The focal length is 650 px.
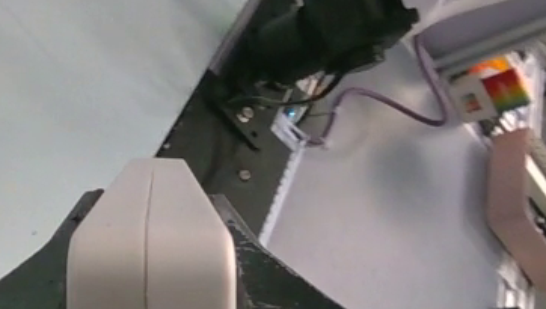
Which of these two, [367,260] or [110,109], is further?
[367,260]

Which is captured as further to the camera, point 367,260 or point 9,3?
point 367,260

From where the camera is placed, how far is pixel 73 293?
70mm

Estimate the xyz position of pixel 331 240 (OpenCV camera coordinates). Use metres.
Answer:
(0.052, 0.082, 0.650)

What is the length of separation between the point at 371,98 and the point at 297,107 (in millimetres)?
157

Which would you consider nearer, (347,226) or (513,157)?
(347,226)

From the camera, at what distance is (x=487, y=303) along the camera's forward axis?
85.8 cm

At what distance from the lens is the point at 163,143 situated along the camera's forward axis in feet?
1.69

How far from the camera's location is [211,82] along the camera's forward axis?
0.57 metres

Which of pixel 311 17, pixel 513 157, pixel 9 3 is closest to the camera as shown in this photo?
pixel 9 3

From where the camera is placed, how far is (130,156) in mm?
483

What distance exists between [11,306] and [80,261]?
16 millimetres

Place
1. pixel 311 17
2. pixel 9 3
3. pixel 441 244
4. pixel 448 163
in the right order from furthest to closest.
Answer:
pixel 448 163 > pixel 441 244 > pixel 311 17 > pixel 9 3

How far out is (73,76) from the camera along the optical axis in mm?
461

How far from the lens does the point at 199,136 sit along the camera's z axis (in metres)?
0.55

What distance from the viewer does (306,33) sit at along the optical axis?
0.57 m

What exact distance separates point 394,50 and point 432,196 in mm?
192

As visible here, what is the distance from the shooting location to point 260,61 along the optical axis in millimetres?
601

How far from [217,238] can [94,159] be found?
400 millimetres

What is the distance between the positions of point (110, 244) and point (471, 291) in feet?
2.69

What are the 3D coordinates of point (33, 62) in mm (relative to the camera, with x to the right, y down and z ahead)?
(-169, -65, 437)

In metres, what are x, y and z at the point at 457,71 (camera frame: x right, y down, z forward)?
(0.245, -0.114, 0.927)

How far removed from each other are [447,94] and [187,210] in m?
0.89
